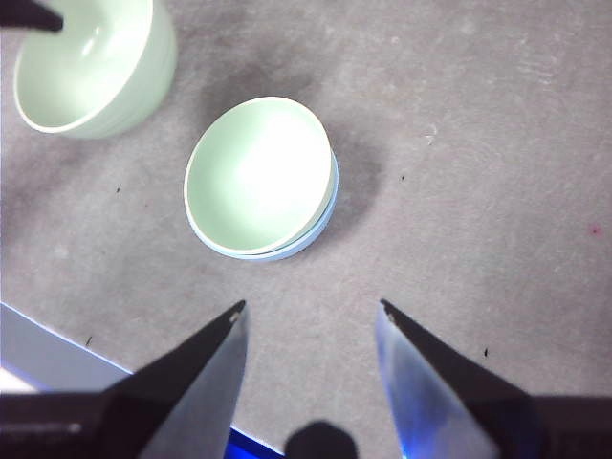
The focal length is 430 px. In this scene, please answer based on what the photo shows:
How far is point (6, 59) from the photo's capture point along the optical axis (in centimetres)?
59.7

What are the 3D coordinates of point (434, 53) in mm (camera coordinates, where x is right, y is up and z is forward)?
(125, 181, 447)

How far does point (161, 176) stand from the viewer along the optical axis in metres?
0.461

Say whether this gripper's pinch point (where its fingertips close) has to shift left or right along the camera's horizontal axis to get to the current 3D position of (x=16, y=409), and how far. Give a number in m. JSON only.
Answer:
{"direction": "left", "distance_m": 0.038}

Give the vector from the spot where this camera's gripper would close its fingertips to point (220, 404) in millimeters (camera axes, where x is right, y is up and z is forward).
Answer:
(-22, -15, -33)

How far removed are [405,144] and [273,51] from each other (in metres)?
0.202

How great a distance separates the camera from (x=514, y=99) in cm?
40.5

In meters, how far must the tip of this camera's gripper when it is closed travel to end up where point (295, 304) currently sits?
0.247

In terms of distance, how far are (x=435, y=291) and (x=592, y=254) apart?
12.4cm

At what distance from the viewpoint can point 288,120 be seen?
36.9 centimetres

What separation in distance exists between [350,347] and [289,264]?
0.302 ft

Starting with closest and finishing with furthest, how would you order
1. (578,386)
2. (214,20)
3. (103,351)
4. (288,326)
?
(578,386)
(288,326)
(103,351)
(214,20)

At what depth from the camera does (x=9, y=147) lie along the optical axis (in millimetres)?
526

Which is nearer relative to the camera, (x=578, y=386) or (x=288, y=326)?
(x=578, y=386)

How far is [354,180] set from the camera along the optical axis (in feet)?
1.346

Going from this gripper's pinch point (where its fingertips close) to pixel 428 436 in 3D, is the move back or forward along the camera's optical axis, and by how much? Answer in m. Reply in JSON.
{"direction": "back", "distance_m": 0.042}

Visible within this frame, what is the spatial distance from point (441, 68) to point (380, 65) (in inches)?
2.46

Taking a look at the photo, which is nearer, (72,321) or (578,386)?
(578,386)

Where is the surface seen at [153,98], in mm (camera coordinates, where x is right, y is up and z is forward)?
(-136, 111, 368)

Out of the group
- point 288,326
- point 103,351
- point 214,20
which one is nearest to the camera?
point 288,326

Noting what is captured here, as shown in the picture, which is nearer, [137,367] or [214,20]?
[137,367]

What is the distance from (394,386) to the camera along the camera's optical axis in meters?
0.112

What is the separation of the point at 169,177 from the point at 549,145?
0.368 meters

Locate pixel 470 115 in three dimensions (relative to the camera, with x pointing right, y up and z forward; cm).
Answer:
(14.8, 10.7, 40.9)

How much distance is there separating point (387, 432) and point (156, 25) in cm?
36.2

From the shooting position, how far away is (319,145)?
355 millimetres

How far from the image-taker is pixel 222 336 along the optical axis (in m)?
0.103
